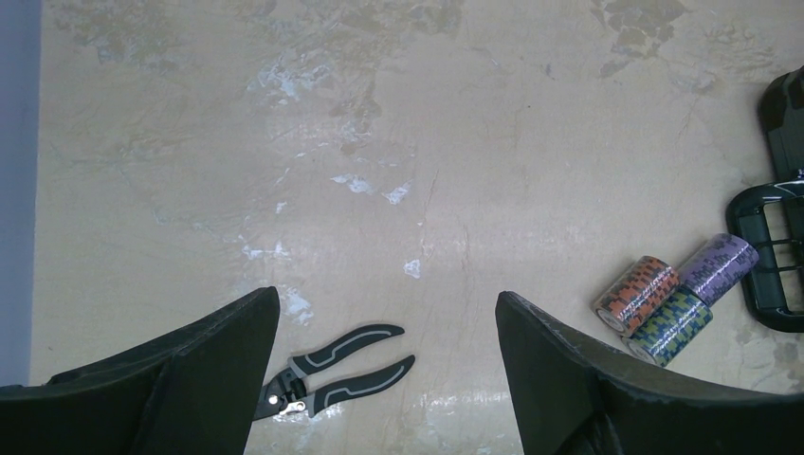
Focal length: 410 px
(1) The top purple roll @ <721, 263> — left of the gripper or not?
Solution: nope
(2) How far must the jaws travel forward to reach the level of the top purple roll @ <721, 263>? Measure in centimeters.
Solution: roughly 14.0 cm
